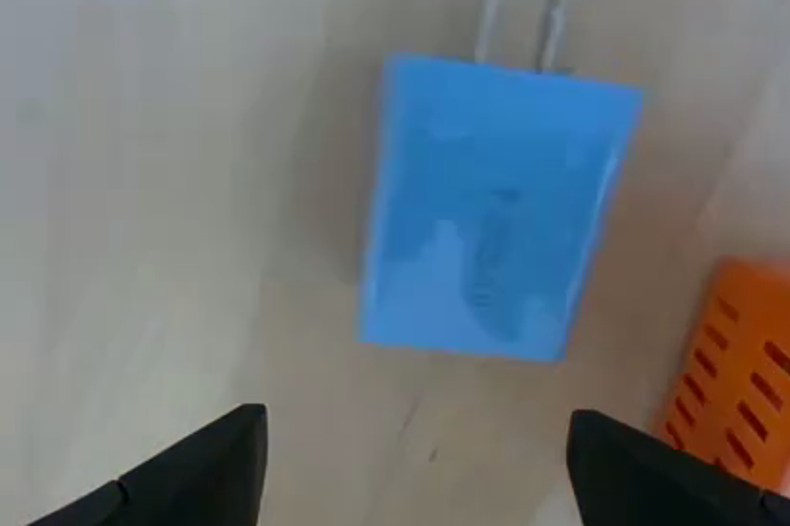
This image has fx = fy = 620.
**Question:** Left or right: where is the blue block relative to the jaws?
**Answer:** Right

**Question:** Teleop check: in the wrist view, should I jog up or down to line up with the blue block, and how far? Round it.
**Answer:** Up 0.04 meters

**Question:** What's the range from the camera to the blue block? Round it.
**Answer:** Approx. 0.11 meters

